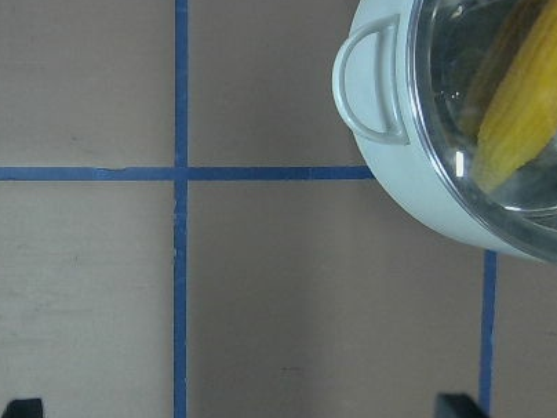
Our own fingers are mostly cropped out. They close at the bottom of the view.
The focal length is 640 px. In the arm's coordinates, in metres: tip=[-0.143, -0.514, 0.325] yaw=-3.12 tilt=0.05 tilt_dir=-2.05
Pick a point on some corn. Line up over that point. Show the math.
Corn: at (556, 65)
Spot straight below the gripper: (190, 232)
Error right in the picture ≈ 0.222 m
Error up in the picture ≈ 0.112 m
Picture right, in the arm's axes = (cos(yaw), sin(yaw)) = (cos(-3.12), sin(-3.12)) = (-1.000, -0.022)
Picture up, in the arm's axes = (-sin(yaw), cos(yaw)) = (0.022, -1.000)
Move = error right * picture right + error up * picture up = 0.222 * (-1.000, -0.022) + 0.112 * (0.022, -1.000) = (-0.220, -0.117) m
New position = tip + move = (-0.143, -0.514) + (-0.220, -0.117) = (-0.363, -0.631) m
Length of the move = sqrt((-0.220)^2 + (-0.117)^2) = 0.249 m
Lined up before the move (within 0.02 m)? 0.249 >= 0.02, so no
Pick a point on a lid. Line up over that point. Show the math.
Lid: at (516, 37)
Spot straight below the gripper: (190, 232)
Error right in the picture ≈ 0.217 m
Error up in the picture ≈ 0.135 m
Picture right, in the arm's axes = (cos(yaw), sin(yaw)) = (cos(-3.12), sin(-3.12)) = (-1.000, -0.022)
Picture up, in the arm's axes = (-sin(yaw), cos(yaw)) = (0.022, -1.000)
Move = error right * picture right + error up * picture up = 0.217 * (-1.000, -0.022) + 0.135 * (0.022, -1.000) = (-0.214, -0.140) m
New position = tip + move = (-0.143, -0.514) + (-0.214, -0.140) = (-0.357, -0.654) m
Length of the move = sqrt((-0.214)^2 + (-0.140)^2) = 0.256 m
Lined up before the move (within 0.02 m)? 0.256 >= 0.02, so no
